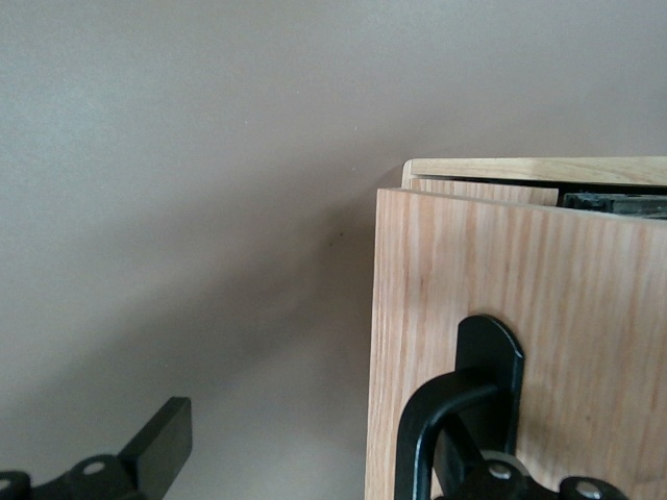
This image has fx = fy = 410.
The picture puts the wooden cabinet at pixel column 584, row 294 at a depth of 12 cm.
